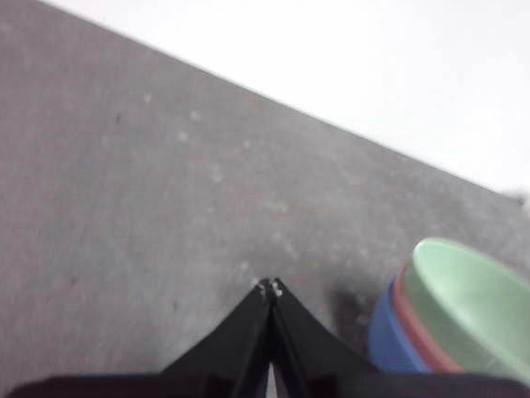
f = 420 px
How far sideways must you move the gripper to be aligned with the green bowl @ [482, 305]?
A) right 19.6 centimeters
B) left 19.6 centimeters

A

Along the gripper's pointing direction, would the green bowl @ [482, 305] lie beyond a 30 centimeters advance?
A) No
B) Yes

A

Gripper needs to go left or right to reach the red bowl @ [419, 327]?
A) left
B) right

B

For the gripper to line up with the red bowl @ [419, 327], what vertical move in the end effector's frame is needed?
A) down 10.0 centimeters
B) up 10.0 centimeters

A

